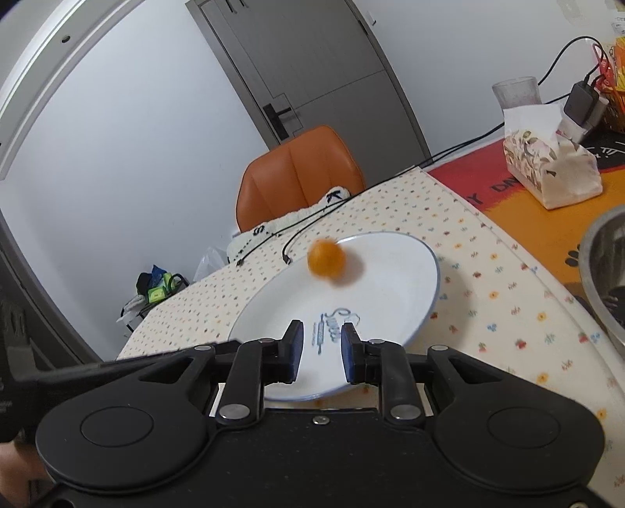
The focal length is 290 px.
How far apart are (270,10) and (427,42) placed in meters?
0.983

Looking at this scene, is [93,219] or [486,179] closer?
[486,179]

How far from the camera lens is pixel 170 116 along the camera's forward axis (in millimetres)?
1488

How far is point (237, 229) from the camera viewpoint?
183.1 cm

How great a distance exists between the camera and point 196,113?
1.501m

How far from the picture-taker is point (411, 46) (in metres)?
1.052

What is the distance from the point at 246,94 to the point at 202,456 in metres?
1.782

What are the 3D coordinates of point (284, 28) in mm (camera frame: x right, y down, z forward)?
(-215, -1337, 1303)

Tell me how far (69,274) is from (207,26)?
2266 millimetres

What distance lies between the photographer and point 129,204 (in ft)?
5.574

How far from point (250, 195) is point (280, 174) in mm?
127

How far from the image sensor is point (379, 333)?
0.230 m

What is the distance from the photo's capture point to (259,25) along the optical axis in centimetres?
128.1

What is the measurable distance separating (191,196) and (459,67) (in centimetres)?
164.8

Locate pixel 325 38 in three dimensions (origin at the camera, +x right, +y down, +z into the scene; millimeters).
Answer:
(26, -1275, 1347)

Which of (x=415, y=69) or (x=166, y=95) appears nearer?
(x=415, y=69)

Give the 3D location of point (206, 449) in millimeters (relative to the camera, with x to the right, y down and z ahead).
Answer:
(-22, 36, 44)

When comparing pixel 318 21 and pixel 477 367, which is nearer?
pixel 477 367

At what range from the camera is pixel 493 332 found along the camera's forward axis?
176mm

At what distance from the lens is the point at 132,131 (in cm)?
149.4

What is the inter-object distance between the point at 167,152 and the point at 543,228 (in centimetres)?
192.0

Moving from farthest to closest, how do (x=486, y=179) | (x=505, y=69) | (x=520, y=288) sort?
(x=505, y=69)
(x=486, y=179)
(x=520, y=288)

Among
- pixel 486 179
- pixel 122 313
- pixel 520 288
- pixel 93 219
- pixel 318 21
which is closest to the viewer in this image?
pixel 520 288
